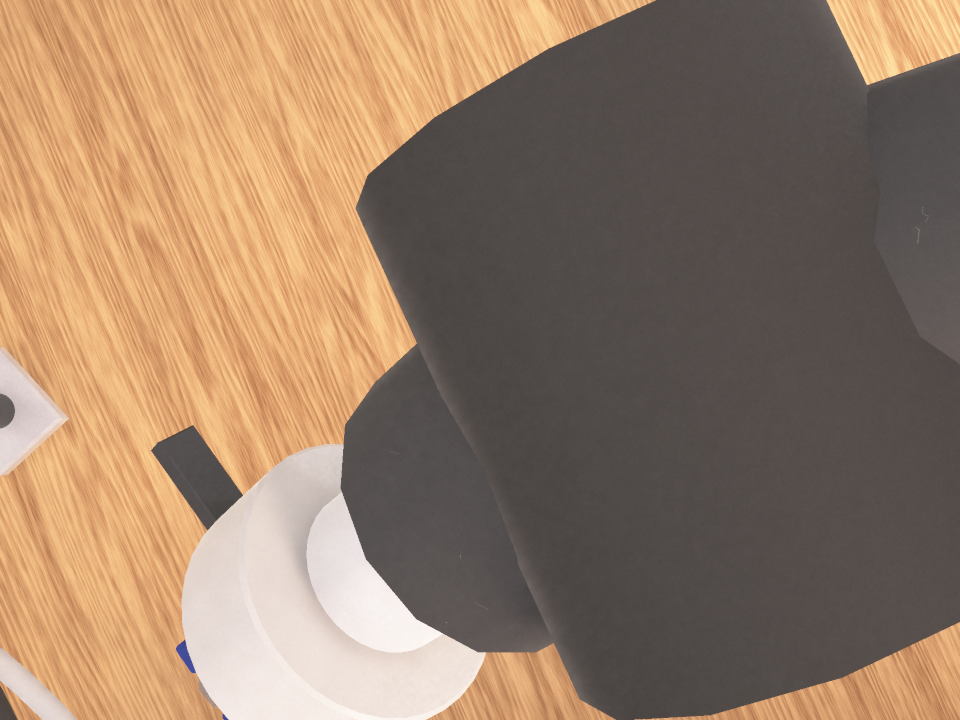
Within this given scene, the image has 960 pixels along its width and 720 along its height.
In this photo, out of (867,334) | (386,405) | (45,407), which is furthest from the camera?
(45,407)

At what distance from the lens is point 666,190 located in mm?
157

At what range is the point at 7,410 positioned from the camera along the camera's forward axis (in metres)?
0.65

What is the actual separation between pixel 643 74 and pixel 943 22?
622 millimetres

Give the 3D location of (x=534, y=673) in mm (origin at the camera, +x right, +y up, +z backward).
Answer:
(34, -197, -671)

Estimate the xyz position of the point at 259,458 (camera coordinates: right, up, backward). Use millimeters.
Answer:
(-139, -62, -676)

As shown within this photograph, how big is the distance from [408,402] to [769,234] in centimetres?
8.4

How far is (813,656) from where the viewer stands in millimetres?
156

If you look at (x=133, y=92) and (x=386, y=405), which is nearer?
(x=386, y=405)

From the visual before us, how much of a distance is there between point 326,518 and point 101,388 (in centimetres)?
46.5

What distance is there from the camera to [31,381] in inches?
26.35

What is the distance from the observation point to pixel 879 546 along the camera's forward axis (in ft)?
0.51

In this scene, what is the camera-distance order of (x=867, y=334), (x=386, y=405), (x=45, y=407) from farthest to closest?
(x=45, y=407), (x=386, y=405), (x=867, y=334)

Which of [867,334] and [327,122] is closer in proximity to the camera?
[867,334]

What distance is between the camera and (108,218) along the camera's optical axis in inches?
26.85

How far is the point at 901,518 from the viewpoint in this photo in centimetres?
15.6

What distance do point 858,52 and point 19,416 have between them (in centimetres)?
57.8

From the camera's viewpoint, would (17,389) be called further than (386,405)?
Yes

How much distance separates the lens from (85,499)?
26.55 inches

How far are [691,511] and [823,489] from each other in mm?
19

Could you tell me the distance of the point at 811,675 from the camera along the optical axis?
6.14 inches

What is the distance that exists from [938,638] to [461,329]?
602 mm

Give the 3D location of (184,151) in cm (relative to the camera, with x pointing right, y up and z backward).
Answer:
(-18.9, 13.3, -68.4)
